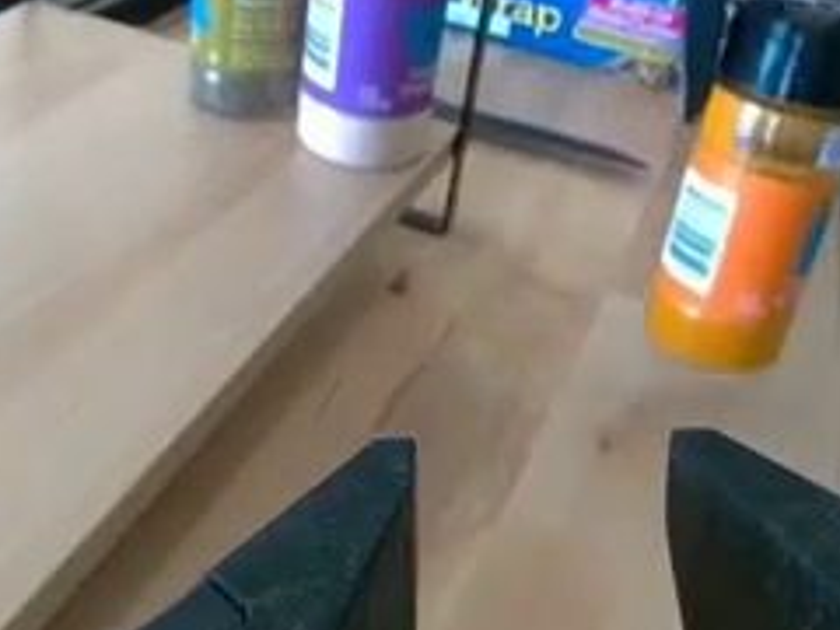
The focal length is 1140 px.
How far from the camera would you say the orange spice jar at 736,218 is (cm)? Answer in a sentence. The orange spice jar at 736,218 appears at a camera distance of 33.4 centimeters.
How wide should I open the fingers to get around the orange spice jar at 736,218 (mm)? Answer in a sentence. A gripper closing on the orange spice jar at 736,218 needs an opening of about 46 millimeters.
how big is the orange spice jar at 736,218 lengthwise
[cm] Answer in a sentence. The span of the orange spice jar at 736,218 along its longest direction is 11.4 centimeters.
